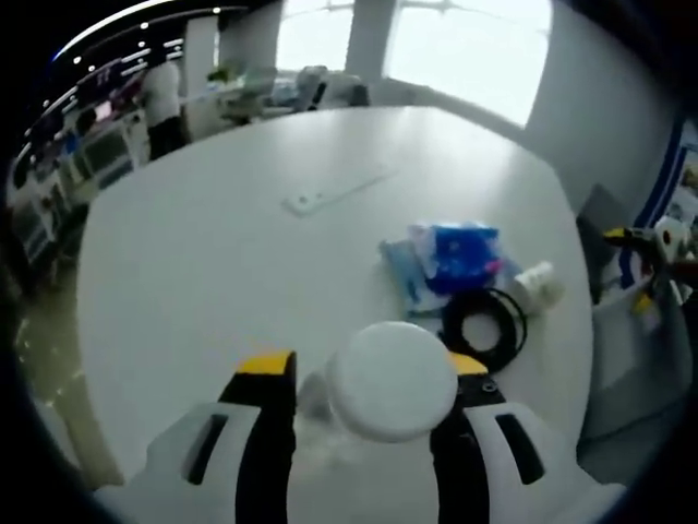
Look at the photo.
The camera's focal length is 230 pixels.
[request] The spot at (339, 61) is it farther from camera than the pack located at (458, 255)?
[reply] Yes.
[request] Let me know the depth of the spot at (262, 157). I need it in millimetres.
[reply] 494 mm.
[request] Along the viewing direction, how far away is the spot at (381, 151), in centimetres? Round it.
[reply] 60 cm.
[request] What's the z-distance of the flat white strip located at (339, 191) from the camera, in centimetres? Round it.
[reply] 42 cm.
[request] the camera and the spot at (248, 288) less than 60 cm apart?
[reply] Yes.
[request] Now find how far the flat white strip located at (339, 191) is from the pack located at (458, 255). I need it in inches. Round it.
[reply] 10 in.
